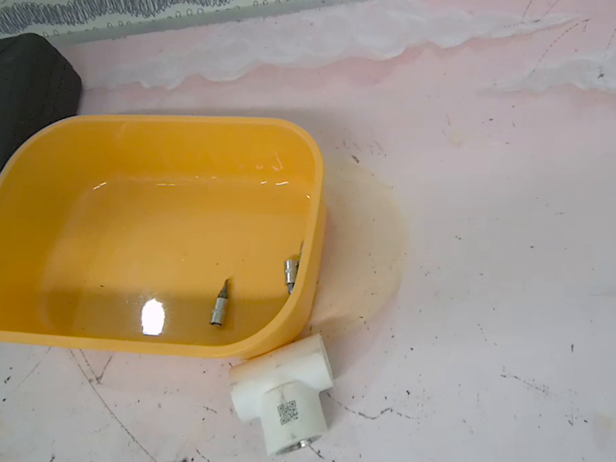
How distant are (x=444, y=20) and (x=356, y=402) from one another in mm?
348

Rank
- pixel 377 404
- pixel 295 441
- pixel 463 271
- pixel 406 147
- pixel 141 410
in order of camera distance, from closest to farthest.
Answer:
pixel 295 441, pixel 377 404, pixel 463 271, pixel 141 410, pixel 406 147

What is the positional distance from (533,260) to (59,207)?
0.39 metres

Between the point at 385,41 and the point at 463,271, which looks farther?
the point at 385,41

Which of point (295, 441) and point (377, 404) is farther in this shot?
point (377, 404)

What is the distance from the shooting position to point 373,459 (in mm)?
290

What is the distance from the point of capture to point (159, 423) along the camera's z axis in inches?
13.38

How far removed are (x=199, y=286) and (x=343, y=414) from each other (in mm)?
145

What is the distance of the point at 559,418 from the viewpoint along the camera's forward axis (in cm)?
26.7

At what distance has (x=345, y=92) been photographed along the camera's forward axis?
428 mm

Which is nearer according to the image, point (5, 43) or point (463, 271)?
point (463, 271)

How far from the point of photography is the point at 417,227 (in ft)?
1.15

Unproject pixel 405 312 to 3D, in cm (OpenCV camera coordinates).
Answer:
(7.3, 5.5, 32.4)

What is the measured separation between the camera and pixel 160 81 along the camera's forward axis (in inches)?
19.33

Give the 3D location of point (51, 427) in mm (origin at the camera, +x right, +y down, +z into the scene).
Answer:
(-172, 128, 361)

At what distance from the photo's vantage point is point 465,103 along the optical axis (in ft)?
1.27

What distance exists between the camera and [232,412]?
32.9cm

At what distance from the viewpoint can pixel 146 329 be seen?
37.1cm

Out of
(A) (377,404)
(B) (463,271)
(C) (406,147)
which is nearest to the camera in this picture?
(A) (377,404)

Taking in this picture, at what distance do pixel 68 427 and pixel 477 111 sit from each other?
0.39 meters

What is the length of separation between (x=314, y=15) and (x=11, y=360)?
38.7 cm

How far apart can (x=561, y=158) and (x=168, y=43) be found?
1.341ft

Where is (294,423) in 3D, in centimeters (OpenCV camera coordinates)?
(-0.5, 10.6, 27.8)
